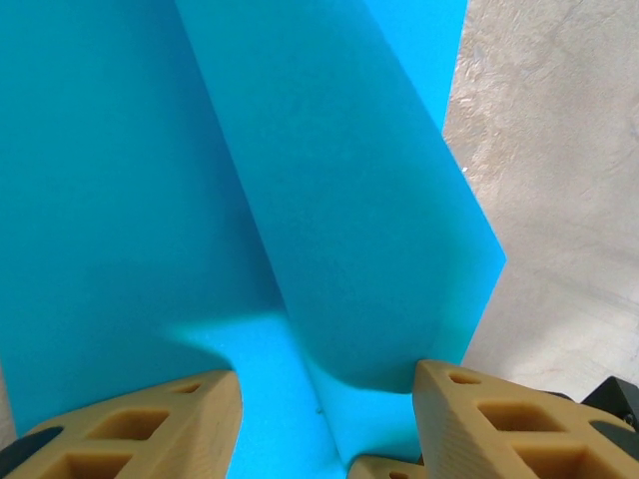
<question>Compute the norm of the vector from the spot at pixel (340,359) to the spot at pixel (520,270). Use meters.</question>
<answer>~0.114 m.</answer>
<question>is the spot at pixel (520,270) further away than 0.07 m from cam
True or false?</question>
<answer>True.</answer>
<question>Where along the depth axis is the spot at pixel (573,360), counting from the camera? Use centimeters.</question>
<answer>~25.9 cm.</answer>
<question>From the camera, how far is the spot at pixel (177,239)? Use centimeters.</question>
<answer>~7.2 cm.</answer>
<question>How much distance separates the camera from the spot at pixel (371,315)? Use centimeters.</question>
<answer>~8.5 cm.</answer>
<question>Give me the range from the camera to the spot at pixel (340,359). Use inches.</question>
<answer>~3.5 in.</answer>
